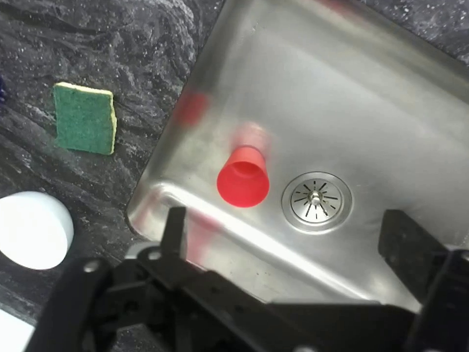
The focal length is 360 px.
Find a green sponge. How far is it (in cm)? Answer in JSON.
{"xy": [84, 119], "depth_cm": 43.4}
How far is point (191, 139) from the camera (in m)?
0.590
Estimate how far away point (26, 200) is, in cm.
46.6
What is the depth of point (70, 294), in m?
0.096
